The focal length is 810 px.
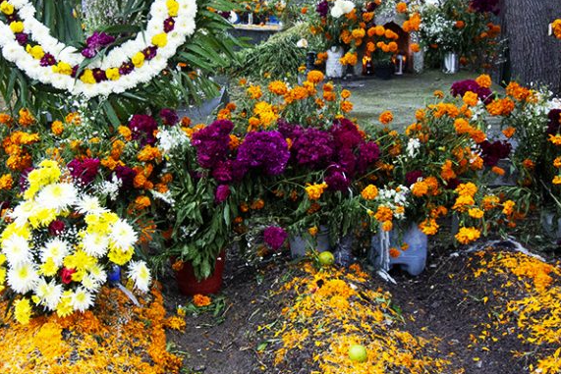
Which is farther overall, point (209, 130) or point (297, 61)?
point (297, 61)

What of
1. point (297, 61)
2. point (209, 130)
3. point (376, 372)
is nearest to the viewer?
point (376, 372)

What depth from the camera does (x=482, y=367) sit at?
361cm

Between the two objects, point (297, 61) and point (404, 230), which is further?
point (297, 61)

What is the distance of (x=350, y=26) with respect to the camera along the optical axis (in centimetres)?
915

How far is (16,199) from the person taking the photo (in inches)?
164

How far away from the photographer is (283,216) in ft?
14.4

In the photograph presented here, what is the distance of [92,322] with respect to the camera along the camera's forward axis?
3554 mm

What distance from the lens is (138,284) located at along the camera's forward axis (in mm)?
3739

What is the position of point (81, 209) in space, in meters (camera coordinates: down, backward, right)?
(0.10, -3.65, -0.91)

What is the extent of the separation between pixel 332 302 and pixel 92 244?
113 centimetres

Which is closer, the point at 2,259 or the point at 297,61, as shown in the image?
the point at 2,259

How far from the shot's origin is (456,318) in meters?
4.01

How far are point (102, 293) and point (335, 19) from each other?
6.09m

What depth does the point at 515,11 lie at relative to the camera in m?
6.06

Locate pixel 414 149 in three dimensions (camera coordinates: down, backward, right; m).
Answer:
(-0.20, -4.46, 0.73)

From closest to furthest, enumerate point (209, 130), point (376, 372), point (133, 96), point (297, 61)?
point (376, 372) < point (209, 130) < point (133, 96) < point (297, 61)

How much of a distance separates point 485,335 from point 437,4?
21.0 feet

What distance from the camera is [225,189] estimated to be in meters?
4.08

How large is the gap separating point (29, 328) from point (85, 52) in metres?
2.27

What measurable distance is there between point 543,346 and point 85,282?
78.7 inches

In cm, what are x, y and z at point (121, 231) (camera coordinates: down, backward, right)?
(20, -362, -72)

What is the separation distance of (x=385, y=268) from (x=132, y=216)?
1390mm
